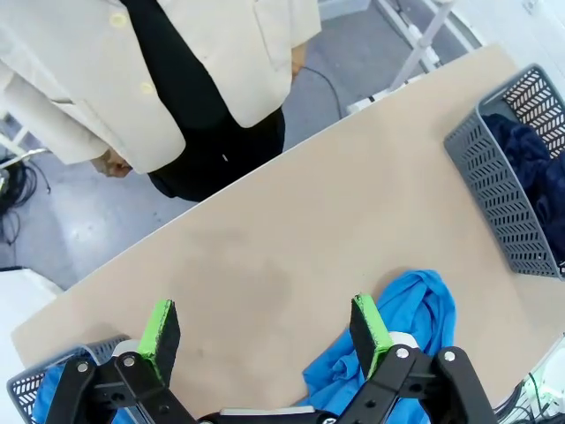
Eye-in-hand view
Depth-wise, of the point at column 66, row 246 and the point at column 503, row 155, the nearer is the point at column 503, row 155.
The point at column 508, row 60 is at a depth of 19.9 inches.
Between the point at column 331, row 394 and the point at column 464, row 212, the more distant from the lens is the point at column 464, row 212.
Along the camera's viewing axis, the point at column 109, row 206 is 52.7 inches out.
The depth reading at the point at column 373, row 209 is 18.2 inches.
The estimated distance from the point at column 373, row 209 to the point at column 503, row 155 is 8.2 inches.
